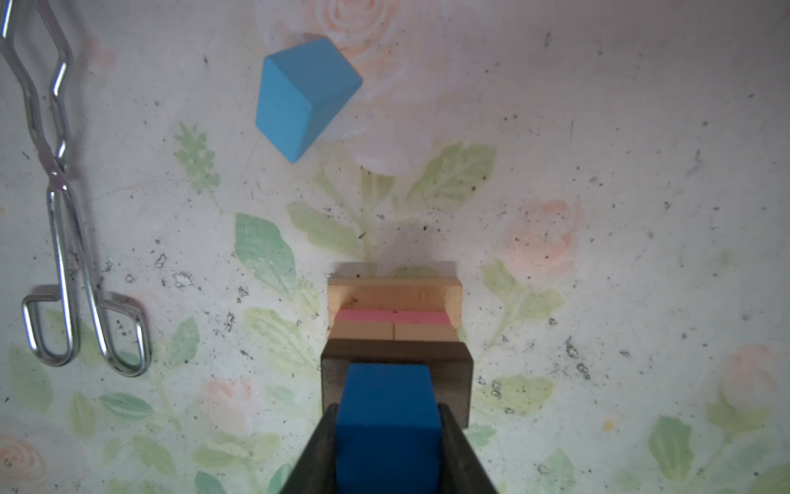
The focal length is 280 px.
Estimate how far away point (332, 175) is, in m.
0.154
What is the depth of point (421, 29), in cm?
13.8
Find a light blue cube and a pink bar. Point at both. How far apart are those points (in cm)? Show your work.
Light blue cube: at (311, 79), depth ≈ 12.6 cm
Pink bar: at (347, 314), depth ≈ 14.6 cm
Difference across the image ≈ 10.4 cm
Depth difference = 14.6 − 12.6 = 2.0 cm
Total distance = √(difference across the image² + depth difference²) = √(10.4² + 2.0²) = 10.6 cm
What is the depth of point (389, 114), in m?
0.147
